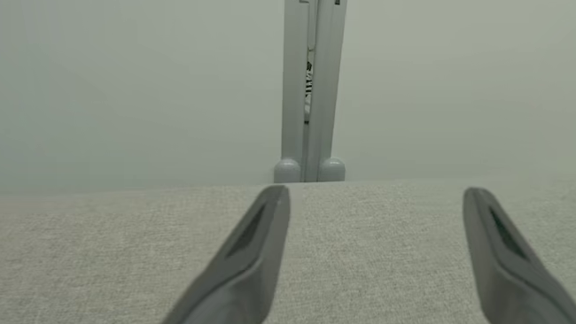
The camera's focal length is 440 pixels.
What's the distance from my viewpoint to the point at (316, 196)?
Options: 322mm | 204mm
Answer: 322mm
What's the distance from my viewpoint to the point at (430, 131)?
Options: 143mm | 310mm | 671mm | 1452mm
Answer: 671mm
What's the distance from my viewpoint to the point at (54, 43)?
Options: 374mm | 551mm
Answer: 551mm
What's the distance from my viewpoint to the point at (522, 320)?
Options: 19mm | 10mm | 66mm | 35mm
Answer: 66mm
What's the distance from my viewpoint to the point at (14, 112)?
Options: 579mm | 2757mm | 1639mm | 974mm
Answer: 579mm
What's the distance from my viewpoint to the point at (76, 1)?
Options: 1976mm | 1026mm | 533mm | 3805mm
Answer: 533mm
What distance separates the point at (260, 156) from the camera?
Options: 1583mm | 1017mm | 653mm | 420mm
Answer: 653mm
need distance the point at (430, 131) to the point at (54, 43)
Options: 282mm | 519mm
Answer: 519mm
